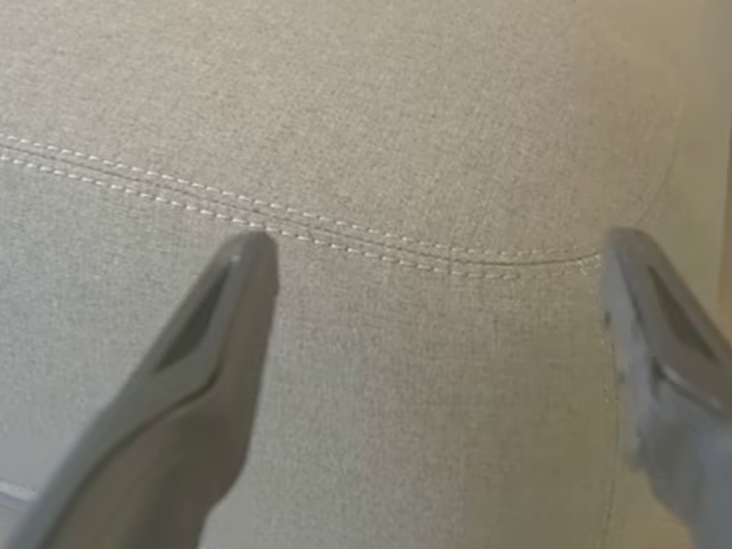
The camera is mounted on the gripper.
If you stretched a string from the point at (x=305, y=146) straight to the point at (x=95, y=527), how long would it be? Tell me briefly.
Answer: They're about 26.9 centimeters apart.
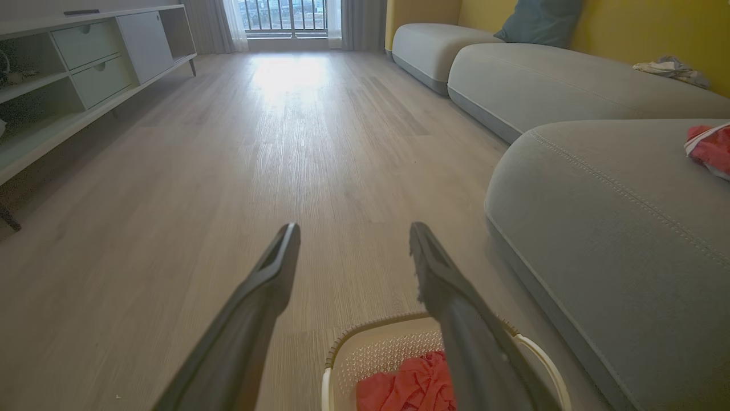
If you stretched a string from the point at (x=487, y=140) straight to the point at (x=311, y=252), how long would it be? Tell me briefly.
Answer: They're about 101.9 centimeters apart.
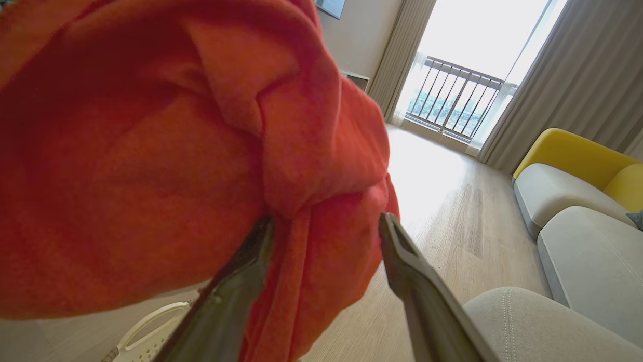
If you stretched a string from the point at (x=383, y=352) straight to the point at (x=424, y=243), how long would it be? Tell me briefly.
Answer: They're about 58.9 centimeters apart.
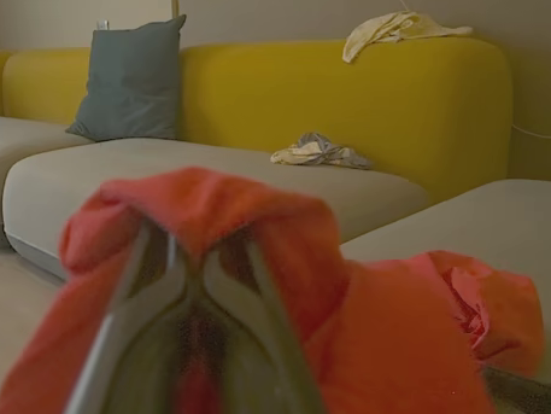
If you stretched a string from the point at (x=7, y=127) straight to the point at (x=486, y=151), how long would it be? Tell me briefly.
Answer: They're about 159.7 centimeters apart.
